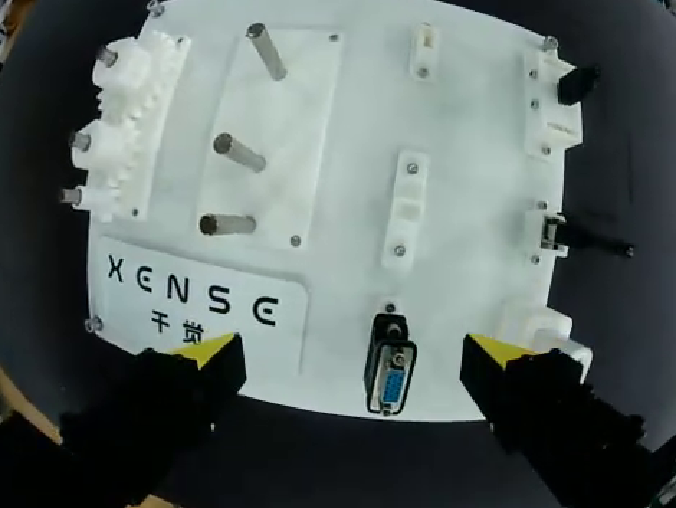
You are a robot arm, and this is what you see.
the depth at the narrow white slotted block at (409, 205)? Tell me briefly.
14.2 cm, roughly.
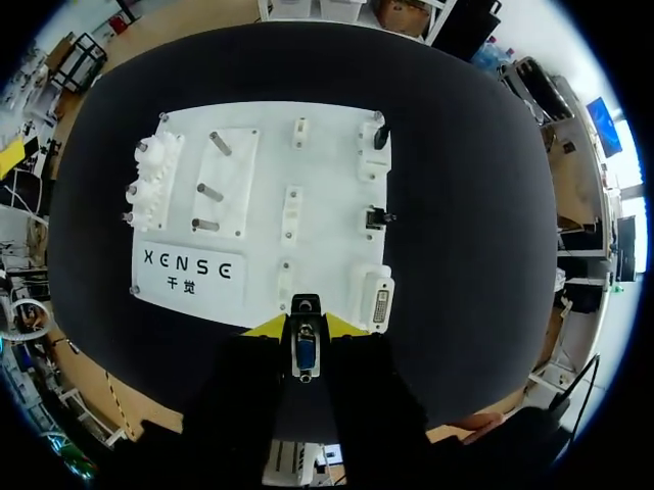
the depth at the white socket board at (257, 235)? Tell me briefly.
20.8 cm, roughly.
